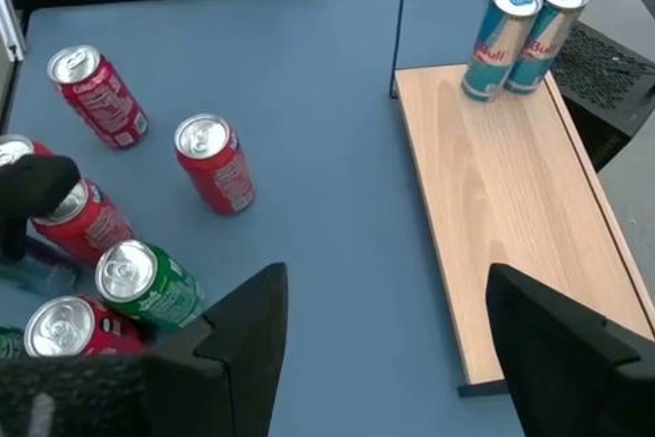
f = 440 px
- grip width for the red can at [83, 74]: 2 inches
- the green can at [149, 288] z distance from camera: 14 inches
